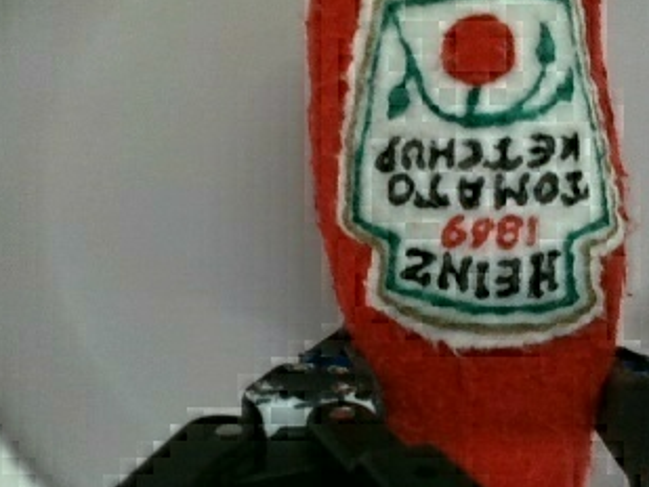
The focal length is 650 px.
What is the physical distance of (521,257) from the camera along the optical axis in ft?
0.437

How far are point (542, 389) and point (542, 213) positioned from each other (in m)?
0.038

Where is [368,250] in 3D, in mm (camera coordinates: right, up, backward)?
(9, -2, -136)

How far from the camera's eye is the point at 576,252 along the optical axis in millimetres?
133

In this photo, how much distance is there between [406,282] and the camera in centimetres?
13.6

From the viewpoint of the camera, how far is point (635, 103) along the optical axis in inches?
6.86

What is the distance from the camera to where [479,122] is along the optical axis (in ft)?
0.425

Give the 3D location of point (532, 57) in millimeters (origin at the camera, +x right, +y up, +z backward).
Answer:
(42, 37, -128)

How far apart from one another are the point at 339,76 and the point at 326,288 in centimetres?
6.7

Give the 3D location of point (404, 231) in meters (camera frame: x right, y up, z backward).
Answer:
(0.017, 0.002, -0.135)

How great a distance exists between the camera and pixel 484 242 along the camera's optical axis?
0.133 meters

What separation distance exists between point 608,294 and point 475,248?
30 mm

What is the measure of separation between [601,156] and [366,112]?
49 mm

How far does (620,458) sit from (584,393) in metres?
0.016

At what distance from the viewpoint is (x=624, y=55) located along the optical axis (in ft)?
0.566

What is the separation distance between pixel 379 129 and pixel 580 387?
0.070 meters

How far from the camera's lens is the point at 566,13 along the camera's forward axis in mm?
128

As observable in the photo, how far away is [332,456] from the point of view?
0.325 ft
